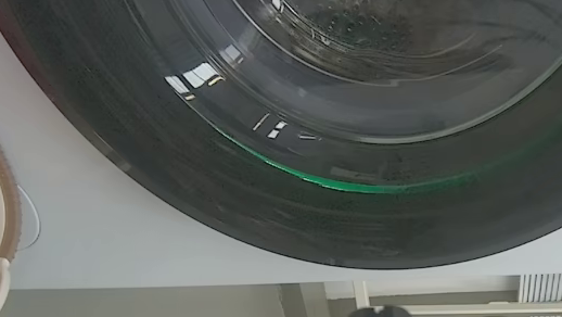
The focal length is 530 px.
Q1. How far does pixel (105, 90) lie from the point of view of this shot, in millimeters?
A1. 400 mm

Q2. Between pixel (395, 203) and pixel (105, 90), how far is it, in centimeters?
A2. 21.7 cm

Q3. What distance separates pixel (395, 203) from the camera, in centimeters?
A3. 39.9 cm

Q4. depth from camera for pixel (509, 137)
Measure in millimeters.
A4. 367 mm

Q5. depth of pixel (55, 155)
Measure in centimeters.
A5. 49.9 cm

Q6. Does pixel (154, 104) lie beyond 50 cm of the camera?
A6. no

